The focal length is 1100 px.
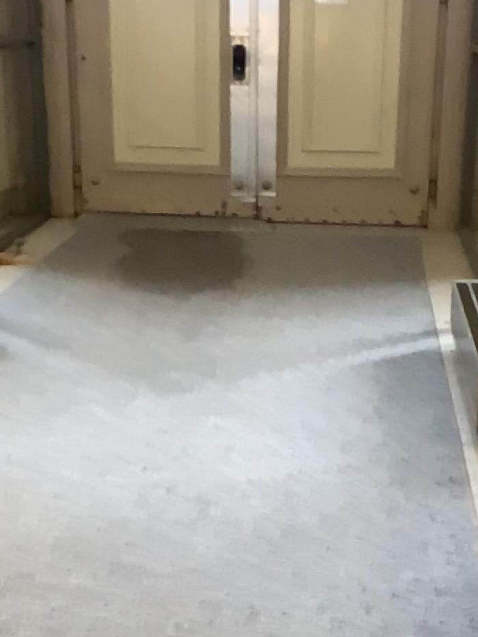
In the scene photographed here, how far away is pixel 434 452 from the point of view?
359cm

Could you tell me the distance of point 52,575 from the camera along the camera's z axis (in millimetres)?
2827

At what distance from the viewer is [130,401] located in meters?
4.01

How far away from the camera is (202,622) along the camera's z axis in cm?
262

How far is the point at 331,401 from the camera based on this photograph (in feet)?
13.2

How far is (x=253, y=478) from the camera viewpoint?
3392 millimetres

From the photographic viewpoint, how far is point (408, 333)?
4753 mm

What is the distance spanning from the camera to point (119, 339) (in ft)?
15.3
